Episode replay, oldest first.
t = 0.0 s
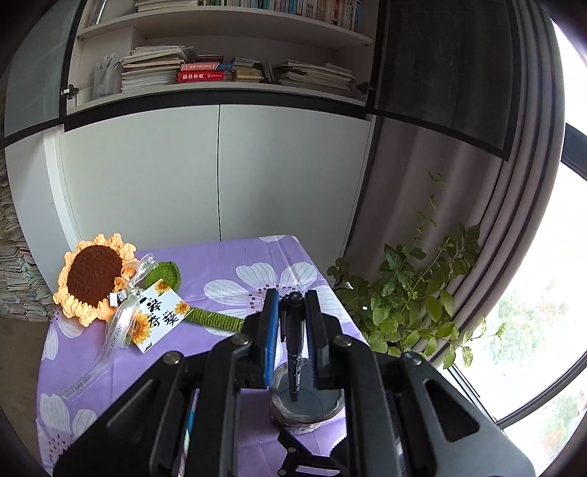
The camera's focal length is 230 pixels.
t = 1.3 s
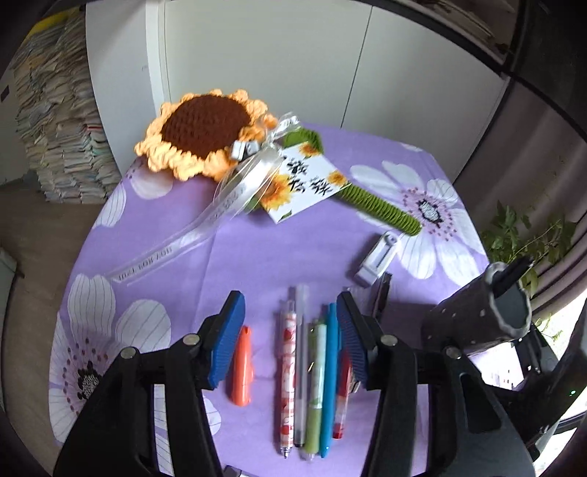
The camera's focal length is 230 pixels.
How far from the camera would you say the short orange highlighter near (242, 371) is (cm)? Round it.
15 cm
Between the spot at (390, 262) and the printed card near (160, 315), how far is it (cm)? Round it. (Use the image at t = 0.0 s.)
50 cm
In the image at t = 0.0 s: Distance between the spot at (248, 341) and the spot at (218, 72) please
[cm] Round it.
65 cm
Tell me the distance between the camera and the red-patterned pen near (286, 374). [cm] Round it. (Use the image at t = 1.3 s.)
15 cm
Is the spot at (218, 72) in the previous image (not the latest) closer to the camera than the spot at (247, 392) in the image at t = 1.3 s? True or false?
false
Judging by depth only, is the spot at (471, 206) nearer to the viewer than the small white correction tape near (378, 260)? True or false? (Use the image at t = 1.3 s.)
false
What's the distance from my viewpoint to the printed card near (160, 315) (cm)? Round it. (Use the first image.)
28 cm
